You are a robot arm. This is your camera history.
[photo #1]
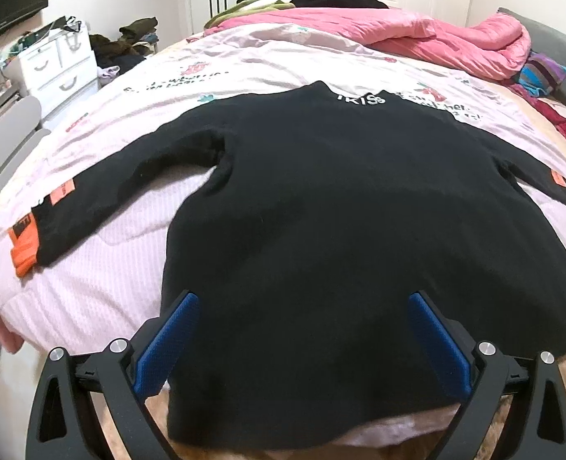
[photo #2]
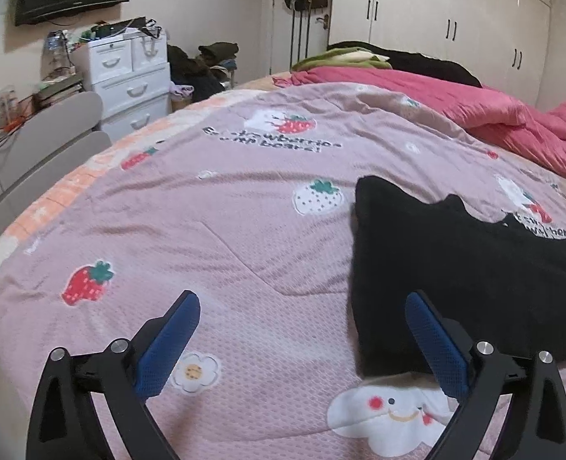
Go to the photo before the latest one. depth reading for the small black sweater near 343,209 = 8.0 in.
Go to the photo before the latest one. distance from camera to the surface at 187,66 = 20.8 in.
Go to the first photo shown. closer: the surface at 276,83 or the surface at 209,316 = The surface at 209,316.
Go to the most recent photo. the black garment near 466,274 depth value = 8.0 in.
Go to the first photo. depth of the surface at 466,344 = 2.5 in.
